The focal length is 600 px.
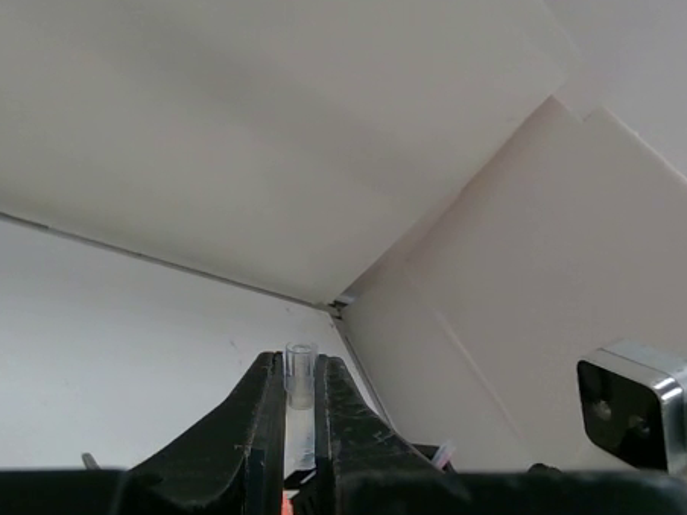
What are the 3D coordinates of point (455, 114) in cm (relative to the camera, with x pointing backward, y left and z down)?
(-84.5, -15.4, -19.7)

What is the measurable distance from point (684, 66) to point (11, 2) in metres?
0.96

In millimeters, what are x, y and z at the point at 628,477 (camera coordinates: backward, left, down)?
(-34, -17, 13)

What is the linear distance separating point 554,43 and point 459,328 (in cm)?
43.9

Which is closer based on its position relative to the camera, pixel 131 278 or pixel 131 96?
pixel 131 96

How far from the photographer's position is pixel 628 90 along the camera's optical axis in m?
0.97

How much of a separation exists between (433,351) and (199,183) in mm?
479

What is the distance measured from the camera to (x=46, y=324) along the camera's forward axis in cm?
58.9

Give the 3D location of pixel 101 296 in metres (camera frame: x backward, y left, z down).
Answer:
(-0.673, 0.279, 0.046)

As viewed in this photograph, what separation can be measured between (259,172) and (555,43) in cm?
43.5

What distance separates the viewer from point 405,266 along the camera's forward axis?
1078 mm

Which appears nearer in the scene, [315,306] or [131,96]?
[131,96]

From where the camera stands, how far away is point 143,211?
0.75 m

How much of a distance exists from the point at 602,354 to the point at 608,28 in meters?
0.76

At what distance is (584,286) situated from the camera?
0.85 m

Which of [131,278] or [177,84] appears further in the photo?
[131,278]

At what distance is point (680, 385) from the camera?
214 mm

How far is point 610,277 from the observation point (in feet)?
2.70

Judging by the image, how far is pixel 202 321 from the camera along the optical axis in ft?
2.55

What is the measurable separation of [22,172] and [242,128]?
0.25 meters

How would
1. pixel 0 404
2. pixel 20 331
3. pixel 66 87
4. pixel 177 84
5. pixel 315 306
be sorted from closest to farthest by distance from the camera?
pixel 0 404 < pixel 20 331 < pixel 66 87 < pixel 177 84 < pixel 315 306

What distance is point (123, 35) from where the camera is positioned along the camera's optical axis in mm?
589

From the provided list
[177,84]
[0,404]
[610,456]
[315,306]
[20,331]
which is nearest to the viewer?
[610,456]
